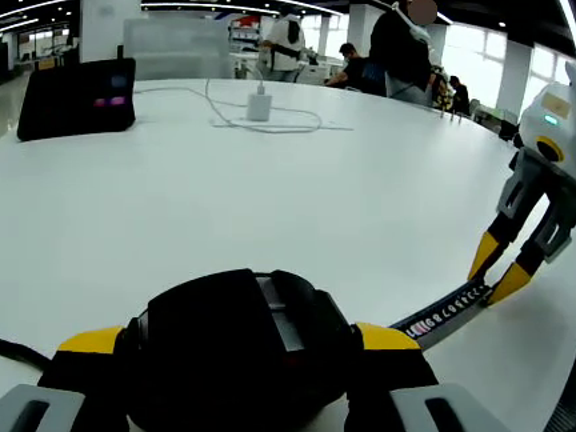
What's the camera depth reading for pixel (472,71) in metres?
4.04 m

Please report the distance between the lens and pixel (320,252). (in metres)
0.24 m

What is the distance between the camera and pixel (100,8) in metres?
2.49 m

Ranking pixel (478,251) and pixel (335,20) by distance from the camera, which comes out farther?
pixel (335,20)

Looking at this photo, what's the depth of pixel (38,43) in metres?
2.92 m

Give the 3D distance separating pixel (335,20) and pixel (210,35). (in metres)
5.52 m

